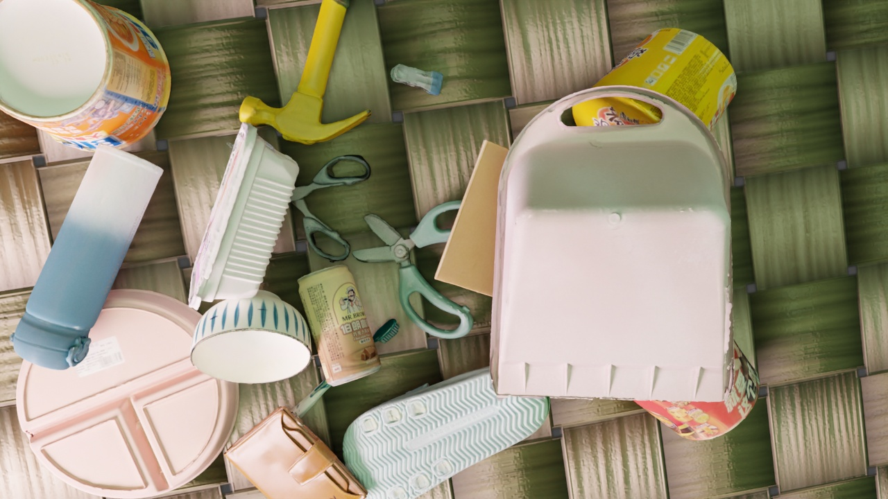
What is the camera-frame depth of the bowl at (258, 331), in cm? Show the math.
Opposite edges: (193, 337), (310, 337)
Physical size across the line of sight ≈ 12.0 cm
Size in pixels = 310 − 193 = 117 px
Focal length ≈ 640 px
Distance = focal length × physical size / size in pixels = 640 × 12.0 / 117 = 65.6 cm
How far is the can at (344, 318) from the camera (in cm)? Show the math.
Opposite edges: (322, 269), (355, 380)
Physical size across the line of sight ≈ 12.1 cm
Size in pixels = √((355 − 322)² + (380 − 269)²) = 116 px
Distance = focal length × physical size / size in pixels = 640 × 12.1 / 116 = 66.8 cm
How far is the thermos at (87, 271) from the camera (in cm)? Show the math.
Opposite edges: (133, 155), (40, 366)
Physical size across the line of sight ≈ 22.8 cm
Size in pixels = √((133 − 40)² + (366 − 155)²) = 231 px
Distance = focal length × physical size / size in pixels = 640 × 22.8 / 231 = 63.2 cm
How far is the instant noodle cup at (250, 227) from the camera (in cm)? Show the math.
Opposite edges: (255, 128), (195, 309)
Physical size across the line of sight ≈ 18.6 cm
Size in pixels = √((255 − 195)² + (309 − 128)²) = 191 px
Distance = focal length × physical size / size in pixels = 640 × 18.6 / 191 = 62.3 cm
